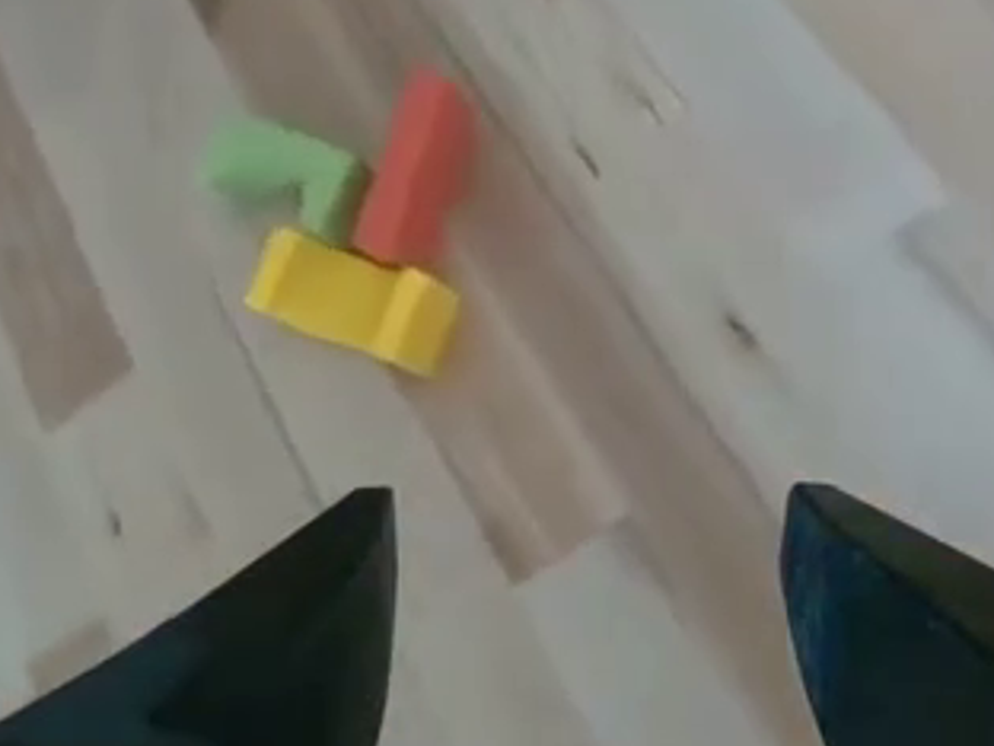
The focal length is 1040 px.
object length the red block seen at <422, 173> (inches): 2.5
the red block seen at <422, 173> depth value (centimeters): 33.7
